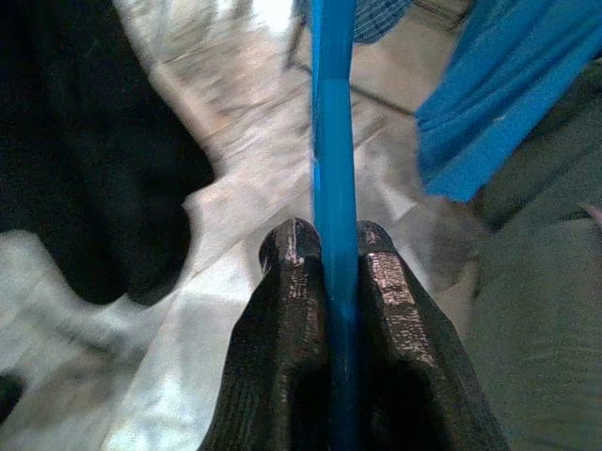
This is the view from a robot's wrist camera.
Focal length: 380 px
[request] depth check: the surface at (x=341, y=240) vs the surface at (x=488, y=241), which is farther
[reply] surface at (x=488, y=241)
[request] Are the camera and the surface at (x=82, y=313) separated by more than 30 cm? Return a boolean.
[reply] true
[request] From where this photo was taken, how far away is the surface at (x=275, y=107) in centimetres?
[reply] 112.1
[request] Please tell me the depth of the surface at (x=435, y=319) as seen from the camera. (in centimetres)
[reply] 6.4
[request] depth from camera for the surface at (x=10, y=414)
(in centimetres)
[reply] 63.1
